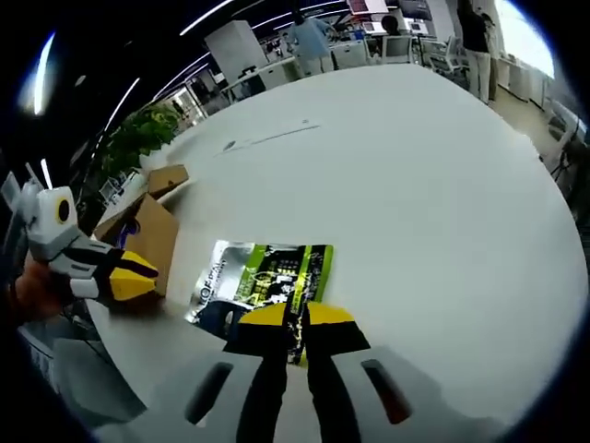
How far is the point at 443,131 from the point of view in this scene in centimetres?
23.4

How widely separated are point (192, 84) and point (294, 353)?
6.344 m

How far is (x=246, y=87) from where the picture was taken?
357.8 centimetres

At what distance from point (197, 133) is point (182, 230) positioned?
2.296 ft

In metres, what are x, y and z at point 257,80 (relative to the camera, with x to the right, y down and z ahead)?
(-0.841, -3.056, 3.463)

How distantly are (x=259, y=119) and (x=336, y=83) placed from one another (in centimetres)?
29.8

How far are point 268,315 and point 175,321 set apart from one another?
199 millimetres

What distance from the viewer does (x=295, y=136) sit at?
367mm

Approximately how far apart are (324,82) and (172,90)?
6.080 metres

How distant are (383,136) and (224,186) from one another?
29.4 cm

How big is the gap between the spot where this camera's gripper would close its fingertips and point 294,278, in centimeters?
5.7

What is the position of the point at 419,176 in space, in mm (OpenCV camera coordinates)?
(154, -52, 202)

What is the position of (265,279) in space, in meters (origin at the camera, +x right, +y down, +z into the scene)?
(-0.032, 0.062, 0.194)

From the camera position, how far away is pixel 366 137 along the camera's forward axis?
11.28 inches

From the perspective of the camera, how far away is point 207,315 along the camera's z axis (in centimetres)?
18.6

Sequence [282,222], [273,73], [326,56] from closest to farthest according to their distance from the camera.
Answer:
1. [282,222]
2. [326,56]
3. [273,73]

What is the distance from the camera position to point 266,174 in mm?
313

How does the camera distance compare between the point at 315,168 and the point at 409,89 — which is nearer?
the point at 315,168

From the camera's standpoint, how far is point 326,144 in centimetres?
30.9

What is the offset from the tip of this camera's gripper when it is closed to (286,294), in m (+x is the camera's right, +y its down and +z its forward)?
(-0.020, 0.017, 0.047)

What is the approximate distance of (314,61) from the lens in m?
1.827

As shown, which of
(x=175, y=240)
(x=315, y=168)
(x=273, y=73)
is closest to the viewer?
(x=315, y=168)

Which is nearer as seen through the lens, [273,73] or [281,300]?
[281,300]

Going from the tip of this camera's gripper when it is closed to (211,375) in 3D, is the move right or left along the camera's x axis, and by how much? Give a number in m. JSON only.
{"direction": "left", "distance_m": 0.039}

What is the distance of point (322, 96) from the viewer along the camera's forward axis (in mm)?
484

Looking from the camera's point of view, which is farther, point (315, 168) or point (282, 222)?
point (315, 168)

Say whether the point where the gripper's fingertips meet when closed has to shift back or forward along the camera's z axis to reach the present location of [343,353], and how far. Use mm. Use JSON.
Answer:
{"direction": "back", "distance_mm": 70}
